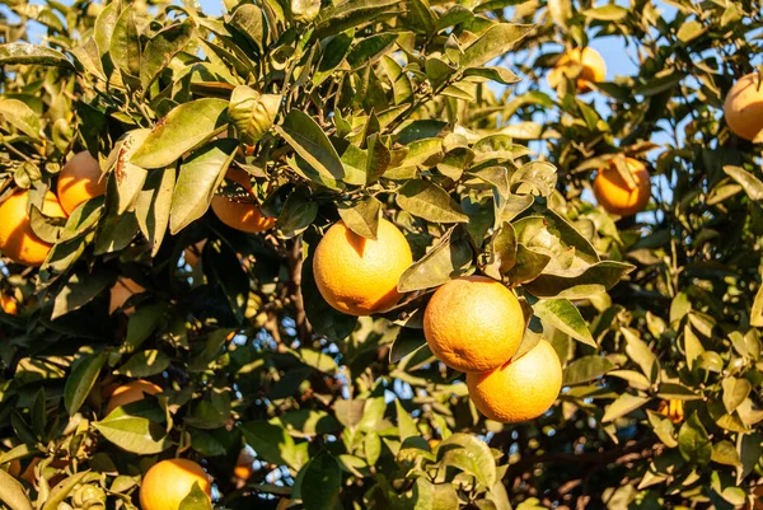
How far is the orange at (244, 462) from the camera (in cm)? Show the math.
Edge pixels: (248, 450), (238, 479)
True span ≈ 9.2 cm
Span in the image = √((248 − 238)² + (479 − 450)²) = 31 px
Focal length ≈ 860 px
Distance from the camera = focal length × true span / span in the image = 860 × 9.2 / 31 = 255.2 cm
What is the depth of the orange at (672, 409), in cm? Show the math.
Edge pixels: (658, 411), (684, 411)
True span ≈ 7.5 cm
Span in the image = 684 − 658 = 26 px
Distance from the camera = focal length × true span / span in the image = 860 × 7.5 / 26 = 248.1 cm
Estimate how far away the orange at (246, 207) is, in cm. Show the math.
Edge pixels: (229, 168), (266, 231)
True span ≈ 16.0 cm
Span in the image = √((266 − 229)² + (231 − 168)²) = 73 px
Distance from the camera = focal length × true span / span in the image = 860 × 16.0 / 73 = 188.5 cm
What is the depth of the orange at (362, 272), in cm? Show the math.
Edge pixels: (312, 264), (412, 264)
True span ≈ 17.7 cm
Span in the image = 412 − 312 = 100 px
Distance from the camera = focal length × true span / span in the image = 860 × 17.7 / 100 = 152.2 cm
